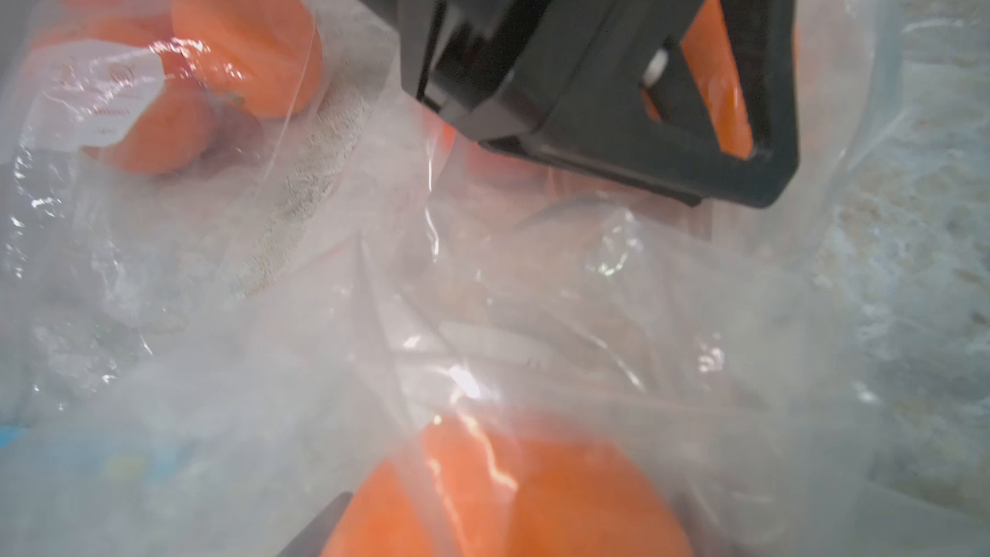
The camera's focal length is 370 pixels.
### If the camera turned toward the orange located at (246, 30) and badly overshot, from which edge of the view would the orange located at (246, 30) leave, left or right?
right

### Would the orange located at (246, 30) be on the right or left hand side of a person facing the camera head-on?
right

